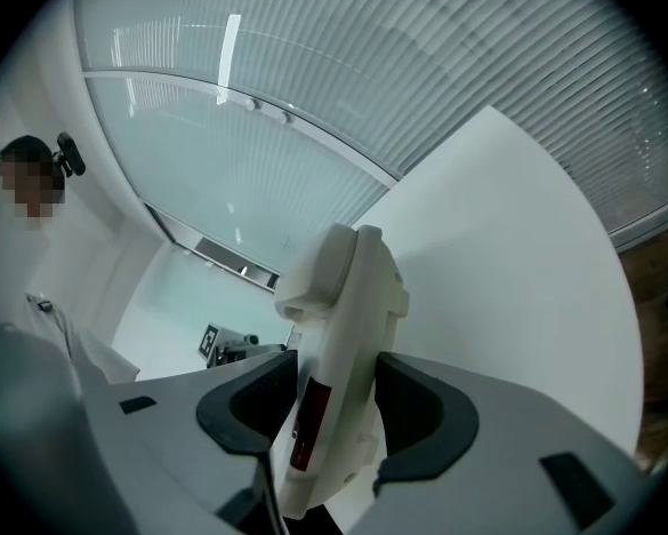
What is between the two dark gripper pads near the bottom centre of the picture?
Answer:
It is a white plastic device with a dark red panel on its side.
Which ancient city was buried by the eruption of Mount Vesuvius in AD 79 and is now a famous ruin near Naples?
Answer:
Pompeii
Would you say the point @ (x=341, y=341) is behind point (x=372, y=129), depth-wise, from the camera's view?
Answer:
no
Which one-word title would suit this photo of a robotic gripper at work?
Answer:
Grasping
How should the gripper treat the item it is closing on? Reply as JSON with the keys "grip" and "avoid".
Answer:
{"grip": "firm but gentle, on the hard casing", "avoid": "dropping it or squeezing hard enough to crack it"}
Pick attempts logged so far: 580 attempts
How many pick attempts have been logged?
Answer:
580 attempts
